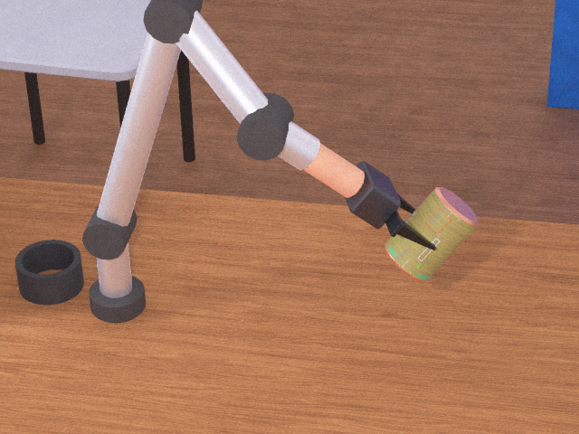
The depth at the can at pixel (436, 227) is 202 centimeters.
In the real scene, the spot at pixel (104, 317) and the can at pixel (436, 227) are separated by 50 centimeters, point to point.
Measured in 3D, the distance from the spot at pixel (320, 375) to the spot at pixel (501, 314) is 29 centimeters.
Looking at the spot at pixel (42, 287) and the spot at pixel (536, 93), the camera sits closer to the spot at pixel (42, 287).
The image puts the spot at pixel (501, 314) at a depth of 220 centimeters.
The distance from the spot at pixel (47, 240) to the spot at pixel (42, 287) is 9 centimeters.
The distance from the camera to the spot at pixel (104, 317) is 220 centimeters.
